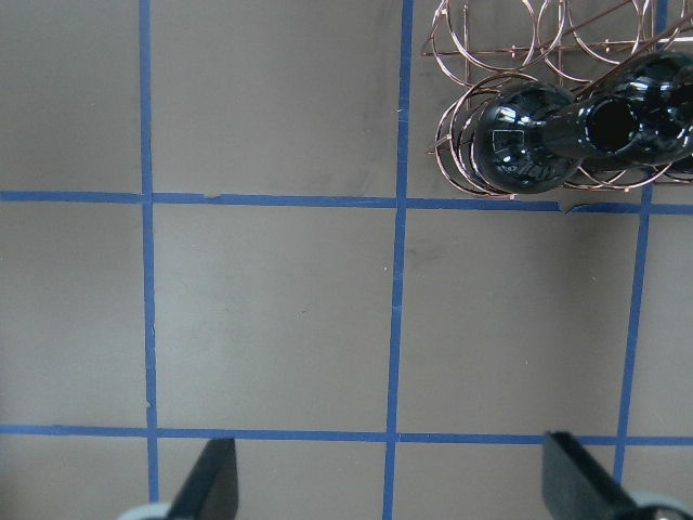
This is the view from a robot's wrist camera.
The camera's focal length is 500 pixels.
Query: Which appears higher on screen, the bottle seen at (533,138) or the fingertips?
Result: the bottle seen at (533,138)
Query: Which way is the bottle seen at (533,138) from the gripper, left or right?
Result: right
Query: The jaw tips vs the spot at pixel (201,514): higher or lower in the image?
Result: higher
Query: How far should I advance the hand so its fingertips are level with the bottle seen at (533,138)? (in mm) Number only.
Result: 146
